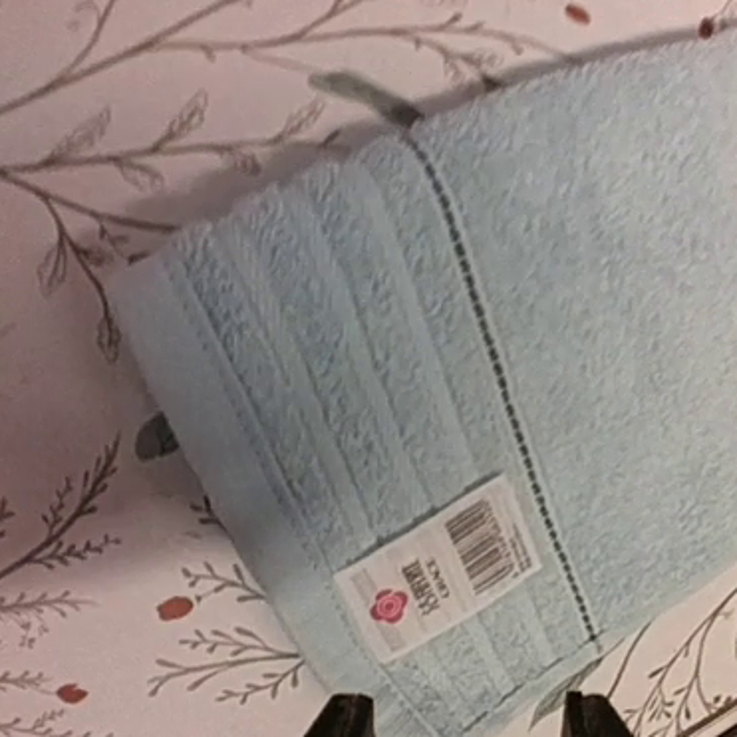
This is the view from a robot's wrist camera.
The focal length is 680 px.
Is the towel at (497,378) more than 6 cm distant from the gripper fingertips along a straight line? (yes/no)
Yes
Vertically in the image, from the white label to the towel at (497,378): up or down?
up
